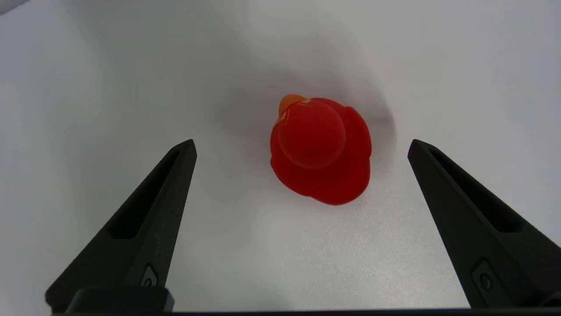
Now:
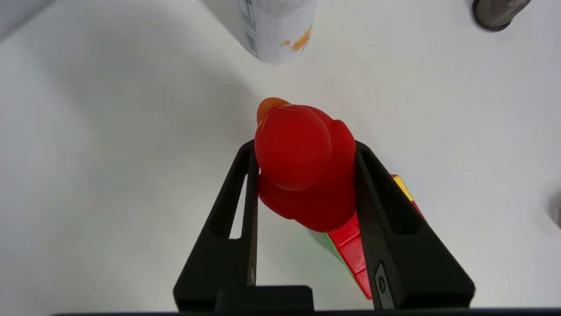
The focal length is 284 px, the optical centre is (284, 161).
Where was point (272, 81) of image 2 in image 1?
out of view
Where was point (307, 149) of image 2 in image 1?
moved
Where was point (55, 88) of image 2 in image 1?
out of view
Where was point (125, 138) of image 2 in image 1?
[443, 71]
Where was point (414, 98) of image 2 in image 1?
out of view
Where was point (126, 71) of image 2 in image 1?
out of view
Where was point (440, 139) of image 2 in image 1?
out of view
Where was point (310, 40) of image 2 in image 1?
out of view
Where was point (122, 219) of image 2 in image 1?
[404, 190]
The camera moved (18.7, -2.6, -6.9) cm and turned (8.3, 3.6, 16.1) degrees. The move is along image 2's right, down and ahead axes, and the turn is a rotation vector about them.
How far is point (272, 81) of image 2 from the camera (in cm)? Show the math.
Match in image 1: out of view, so can't triangulate
Estimated depth: about 23.0 cm
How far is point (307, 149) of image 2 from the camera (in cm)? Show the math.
Match in image 1: it moved, so can't triangulate
Estimated depth: about 9.4 cm
